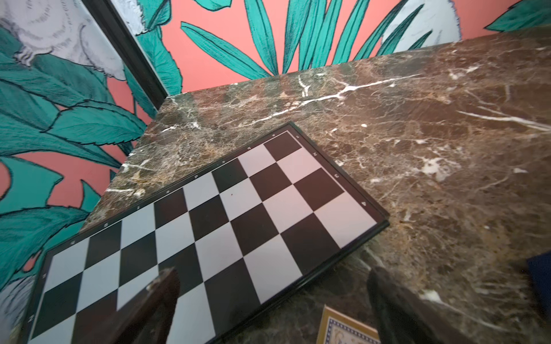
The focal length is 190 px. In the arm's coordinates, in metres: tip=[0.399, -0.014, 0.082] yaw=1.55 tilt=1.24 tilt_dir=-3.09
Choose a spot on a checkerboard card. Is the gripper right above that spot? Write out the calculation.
Checkerboard card: at (263, 219)
Spot straight below the gripper: (283, 297)
Offset right in the image: about -0.014 m
Offset up in the image: about 0.053 m
Image right, in the arm's axes = (cos(yaw), sin(yaw)) = (cos(1.55), sin(1.55)) = (0.021, 1.000)
Image up, in the arm's axes = (-sin(yaw), cos(yaw)) = (-1.000, 0.021)
Move = offset right * image right + offset up * image up = -0.014 * (0.021, 1.000) + 0.053 * (-1.000, 0.021) = (-0.053, -0.013) m
Target = tip + move = (0.399, -0.014) + (-0.053, -0.013) = (0.346, -0.027) m
Distance to move = sqrt((-0.053)^2 + (-0.013)^2) = 0.055 m
Lined up (within 0.02 m)? 0.055 >= 0.02, so no
